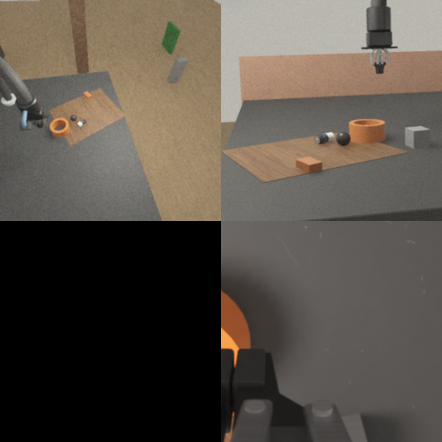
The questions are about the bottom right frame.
Would you say the point at x=289, y=385 sits under 200 mm away from the camera?
Answer: No.
Let me check the distance from the point at x=363, y=436 to the point at x=406, y=390. Use mm.
Answer: 50 mm.
depth from camera for the point at x=308, y=272
Use mm.
Answer: 312 mm.
Where along the depth axis is the point at x=363, y=436, counting from the camera? Use mm.
Answer: 351 mm.
what depth is the point at x=406, y=390 at
Use mm.
Answer: 368 mm.
